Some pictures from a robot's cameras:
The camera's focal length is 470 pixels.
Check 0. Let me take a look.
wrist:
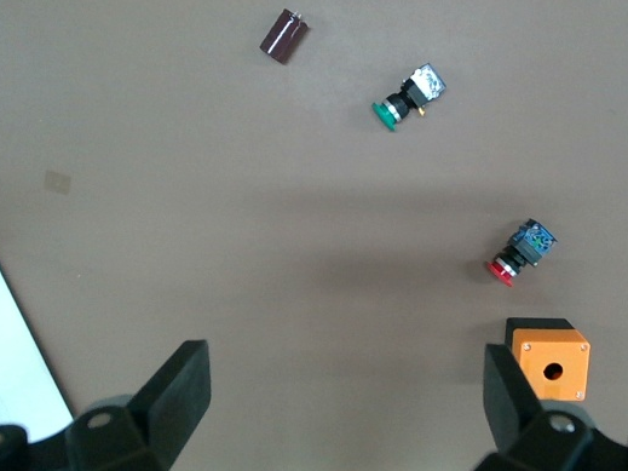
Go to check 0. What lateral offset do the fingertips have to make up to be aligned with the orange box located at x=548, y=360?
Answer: Right: 0.199m.
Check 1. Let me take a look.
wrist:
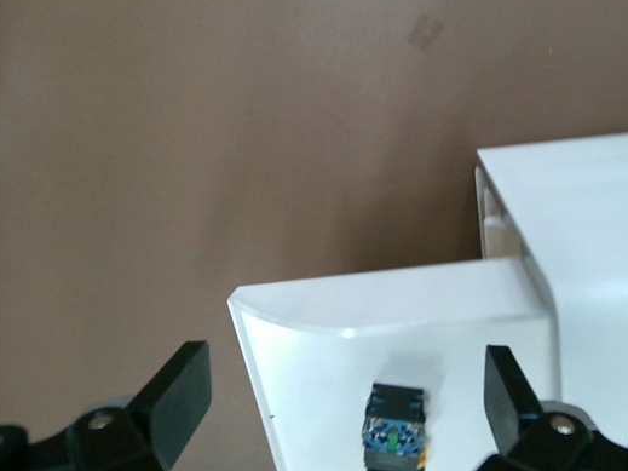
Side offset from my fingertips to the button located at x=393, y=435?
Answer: Right: 0.019m.
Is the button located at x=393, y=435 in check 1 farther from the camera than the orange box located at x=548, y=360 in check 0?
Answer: Nope.
